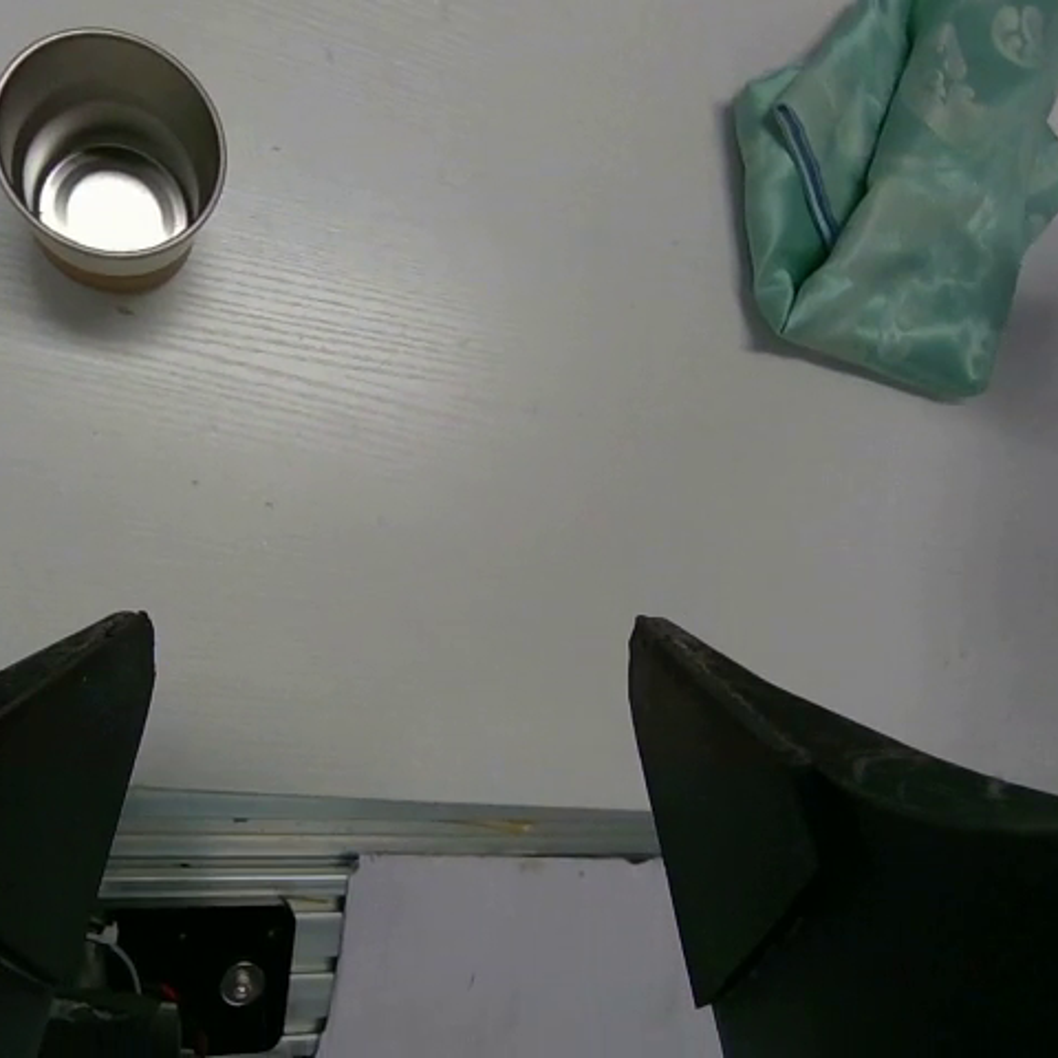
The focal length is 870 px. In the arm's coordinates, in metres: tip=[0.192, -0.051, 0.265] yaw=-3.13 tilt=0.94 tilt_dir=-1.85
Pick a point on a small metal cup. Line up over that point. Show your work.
Small metal cup: at (109, 153)
Spot straight below the gripper: (209, 573)
Gap right in the image ≈ -0.043 m
Gap up in the image ≈ 0.182 m
Image right, in the arm's axes = (cos(yaw), sin(yaw)) = (cos(-3.13), sin(-3.13)) = (-1.000, -0.012)
Image up, in the arm's axes = (-sin(yaw), cos(yaw)) = (0.012, -1.000)
Move = gap right · image right + gap up · image up = -0.043 · (-1.000, -0.012) + 0.182 · (0.012, -1.000) = (0.045, -0.181) m
Goal = tip + move = (0.192, -0.051) + (0.045, -0.181) = (0.237, -0.232) m
Length of the move = √(0.045² + (-0.181)²) = 0.187 m
Lined up before moving (within 0.02 m)? 0.187 ≥ 0.02, so no
